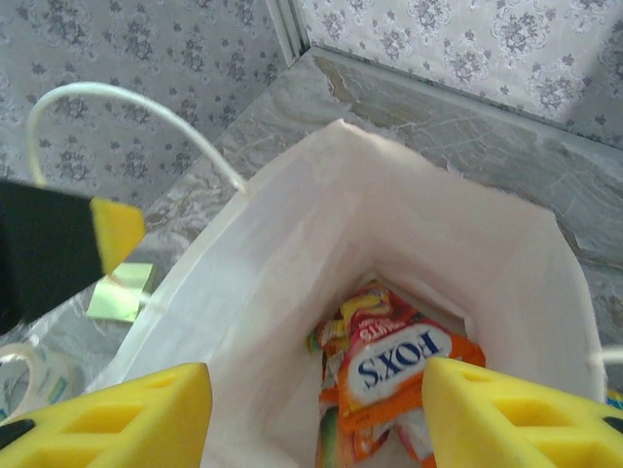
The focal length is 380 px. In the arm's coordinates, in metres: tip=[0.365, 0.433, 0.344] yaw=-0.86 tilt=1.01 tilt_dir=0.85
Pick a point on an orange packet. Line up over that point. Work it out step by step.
Orange packet: pixel (392, 338)
Where the gripper would land: (391, 440)
Gap right in the picture ≈ 0.013 m
Gap up in the picture ≈ 0.072 m
Picture right, in the arm's axes = (cos(yaw), sin(yaw)) = (cos(-0.86), sin(-0.86)) = (0.652, -0.758)
Picture up, in the arm's axes = (-sin(yaw), cos(yaw)) = (0.758, 0.652)
Move = gap right × picture right + gap up × picture up = 0.013 × (0.652, -0.758) + 0.072 × (0.758, 0.652) = (0.063, 0.037) m
Goal = tip + move = (0.365, 0.433) + (0.063, 0.037) = (0.428, 0.470) m
Distance to move = √(0.063² + 0.037²) = 0.073 m
Already lined up (within 0.02 m)? 0.073 ≥ 0.02, so no
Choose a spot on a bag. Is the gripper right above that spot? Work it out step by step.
Bag: pixel (348, 205)
Where the gripper would land: (391, 440)
Gap right in the picture ≈ -0.002 m
Gap up in the picture ≈ 0.137 m
Picture right, in the arm's axes = (cos(yaw), sin(yaw)) = (cos(-0.86), sin(-0.86)) = (0.652, -0.758)
Picture up, in the arm's axes = (-sin(yaw), cos(yaw)) = (0.758, 0.652)
Move = gap right × picture right + gap up × picture up = -0.002 × (0.652, -0.758) + 0.137 × (0.758, 0.652) = (0.103, 0.091) m
Goal = tip + move = (0.365, 0.433) + (0.103, 0.091) = (0.468, 0.524) m
Distance to move = √(0.103² + 0.091²) = 0.137 m
Lined up (within 0.02 m)? 0.137 ≥ 0.02, so no
